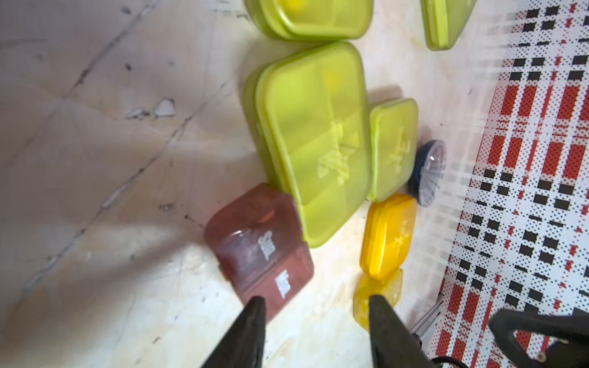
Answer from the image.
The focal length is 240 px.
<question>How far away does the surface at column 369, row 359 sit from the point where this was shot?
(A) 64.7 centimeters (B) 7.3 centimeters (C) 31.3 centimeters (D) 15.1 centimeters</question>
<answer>C</answer>
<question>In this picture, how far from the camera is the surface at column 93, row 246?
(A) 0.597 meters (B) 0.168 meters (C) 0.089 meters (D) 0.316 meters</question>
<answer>C</answer>
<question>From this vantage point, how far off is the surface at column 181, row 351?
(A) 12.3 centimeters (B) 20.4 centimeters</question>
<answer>A</answer>
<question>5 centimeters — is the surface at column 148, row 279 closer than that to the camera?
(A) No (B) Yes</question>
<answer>A</answer>
